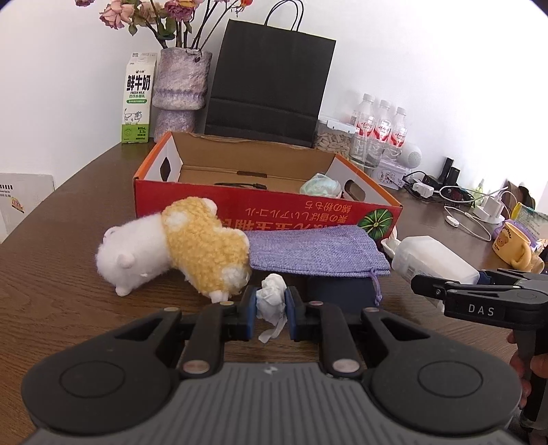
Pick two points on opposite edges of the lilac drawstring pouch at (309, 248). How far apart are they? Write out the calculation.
Physical size ≈ 15.0 cm
Edge pixels: (249, 231), (389, 271)
Apparent size = √((389 - 249)² + (271 - 231)²) = 146 px
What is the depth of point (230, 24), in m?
0.42
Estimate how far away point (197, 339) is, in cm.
7.1
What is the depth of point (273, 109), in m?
0.54
